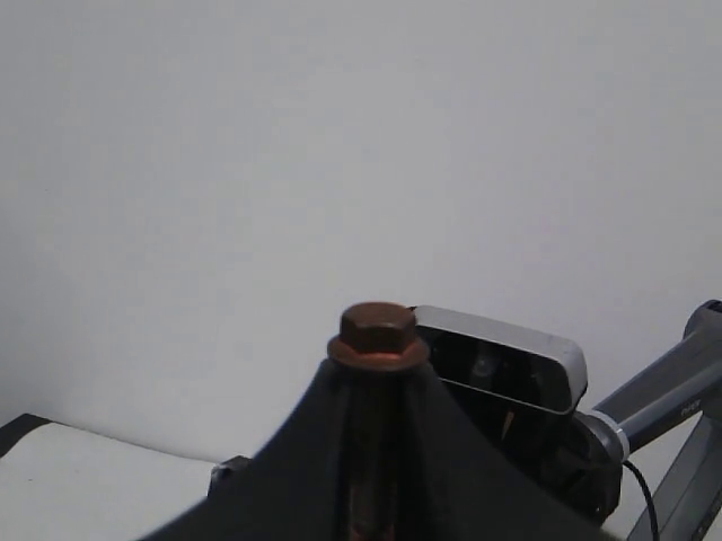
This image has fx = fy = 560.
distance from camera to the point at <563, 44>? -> 54.6 cm or so.
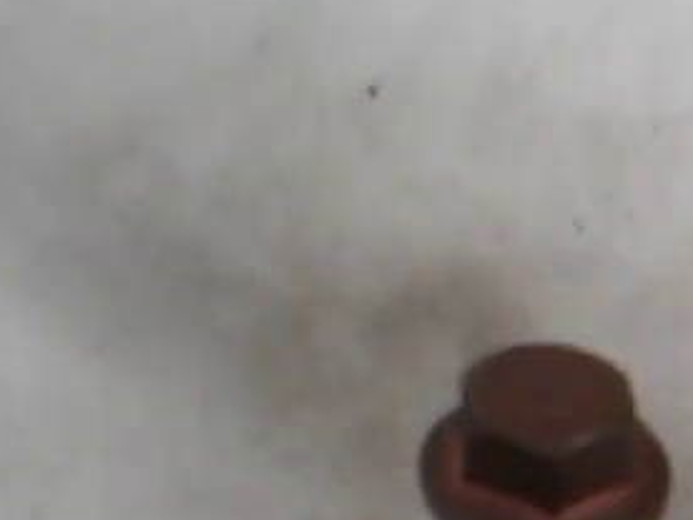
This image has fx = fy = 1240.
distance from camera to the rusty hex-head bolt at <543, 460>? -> 8.8 cm or so.
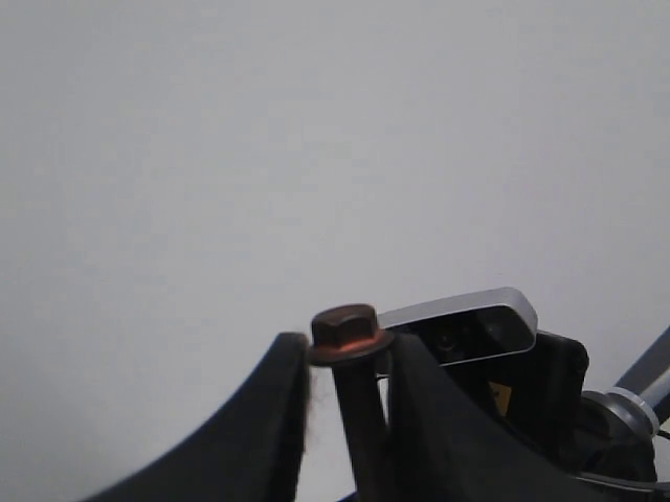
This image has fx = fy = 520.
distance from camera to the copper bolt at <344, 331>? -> 11.2 cm or so.
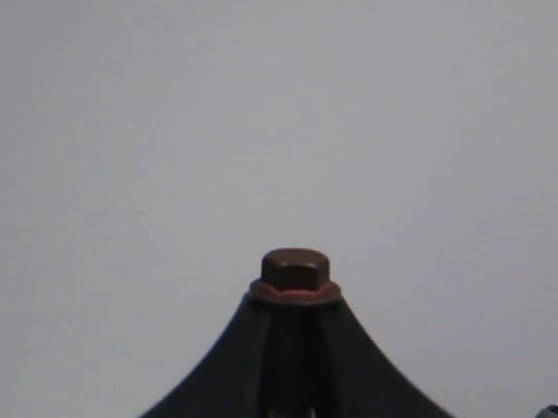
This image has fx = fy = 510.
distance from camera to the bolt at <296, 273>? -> 11.1 cm or so.
